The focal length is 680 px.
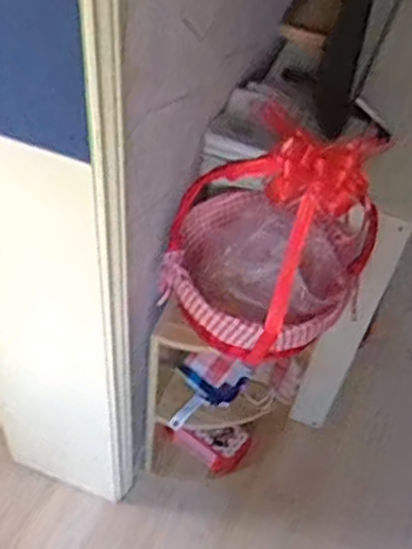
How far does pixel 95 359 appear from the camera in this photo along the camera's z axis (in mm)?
1380

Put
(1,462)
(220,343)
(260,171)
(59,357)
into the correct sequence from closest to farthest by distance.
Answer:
(260,171), (220,343), (59,357), (1,462)

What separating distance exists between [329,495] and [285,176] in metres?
1.055

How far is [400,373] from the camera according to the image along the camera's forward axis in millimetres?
1875

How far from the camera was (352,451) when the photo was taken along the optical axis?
1.815 m

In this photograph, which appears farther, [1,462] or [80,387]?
[1,462]

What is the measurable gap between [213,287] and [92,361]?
0.333m

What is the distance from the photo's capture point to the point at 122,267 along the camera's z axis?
3.511ft

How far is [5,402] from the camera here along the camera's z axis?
5.142 feet

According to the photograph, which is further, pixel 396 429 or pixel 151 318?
pixel 396 429

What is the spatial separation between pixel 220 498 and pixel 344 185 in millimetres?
954

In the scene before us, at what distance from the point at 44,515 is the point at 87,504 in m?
0.109

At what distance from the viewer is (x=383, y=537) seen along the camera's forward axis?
1.742 metres

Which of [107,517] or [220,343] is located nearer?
[220,343]

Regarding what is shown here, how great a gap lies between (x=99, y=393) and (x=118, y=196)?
61.2 centimetres

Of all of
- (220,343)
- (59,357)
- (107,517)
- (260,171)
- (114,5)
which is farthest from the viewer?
(107,517)

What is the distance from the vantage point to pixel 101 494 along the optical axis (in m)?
1.655

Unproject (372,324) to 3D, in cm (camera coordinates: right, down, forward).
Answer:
(44.7, 14.1, 185.4)

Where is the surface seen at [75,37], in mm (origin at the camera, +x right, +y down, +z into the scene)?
(-143, -255, 784)

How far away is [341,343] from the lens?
1845 millimetres

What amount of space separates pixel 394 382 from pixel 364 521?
1.261 ft

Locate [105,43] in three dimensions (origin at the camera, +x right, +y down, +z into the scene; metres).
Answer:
(-0.113, -0.254, 0.800)

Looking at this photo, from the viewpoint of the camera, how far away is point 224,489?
1688mm
